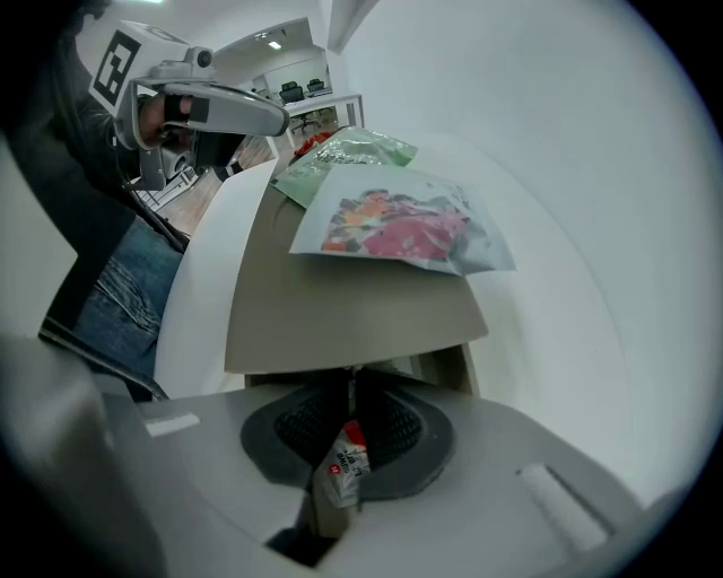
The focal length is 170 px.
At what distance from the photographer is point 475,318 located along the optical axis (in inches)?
2.49

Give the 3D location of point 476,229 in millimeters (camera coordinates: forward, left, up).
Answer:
(65, -53, 24)

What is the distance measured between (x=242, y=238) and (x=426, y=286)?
0.248 m

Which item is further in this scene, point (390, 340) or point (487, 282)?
point (487, 282)

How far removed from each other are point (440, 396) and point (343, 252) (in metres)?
0.078

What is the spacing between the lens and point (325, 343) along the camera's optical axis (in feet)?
0.219

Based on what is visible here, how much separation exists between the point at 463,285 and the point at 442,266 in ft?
0.050

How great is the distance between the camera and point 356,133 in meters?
0.122

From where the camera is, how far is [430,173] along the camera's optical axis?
0.756ft

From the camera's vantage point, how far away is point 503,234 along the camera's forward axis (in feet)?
0.528

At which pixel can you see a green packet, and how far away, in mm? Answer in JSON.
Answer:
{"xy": [345, 159], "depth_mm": 114}

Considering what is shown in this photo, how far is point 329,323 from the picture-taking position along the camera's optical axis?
2.78 inches

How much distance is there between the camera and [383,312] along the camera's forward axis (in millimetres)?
70

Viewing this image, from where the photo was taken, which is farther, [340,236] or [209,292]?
[209,292]

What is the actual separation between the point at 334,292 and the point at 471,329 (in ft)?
0.201

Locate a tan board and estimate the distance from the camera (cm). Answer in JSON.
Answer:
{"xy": [340, 306], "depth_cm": 7.4}

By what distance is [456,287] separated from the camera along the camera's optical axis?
0.071 m

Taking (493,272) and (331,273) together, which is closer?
(331,273)

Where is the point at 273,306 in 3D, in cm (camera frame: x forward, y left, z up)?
(7.7, 3.9, -1.1)

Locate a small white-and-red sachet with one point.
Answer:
[341, 466]
